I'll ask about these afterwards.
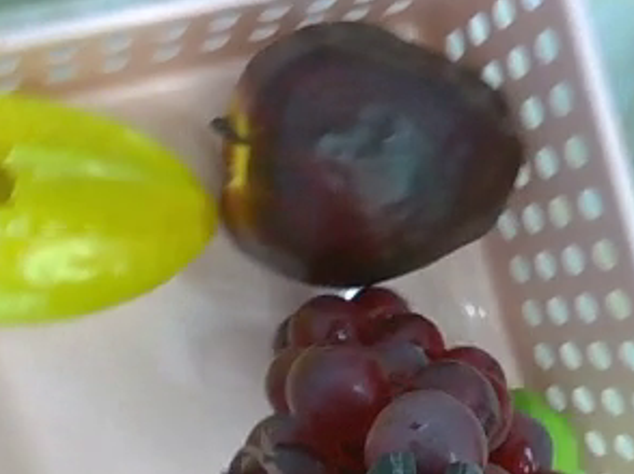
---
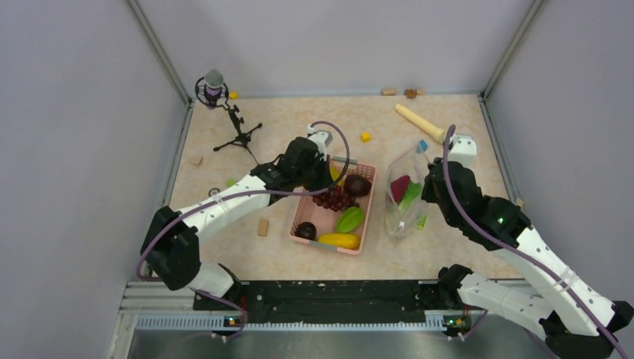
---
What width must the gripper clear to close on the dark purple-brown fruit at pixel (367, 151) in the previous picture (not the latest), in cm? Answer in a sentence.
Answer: Width-wise, the dark purple-brown fruit at pixel (367, 151) in the previous picture (not the latest) comes in at 7.3 cm.
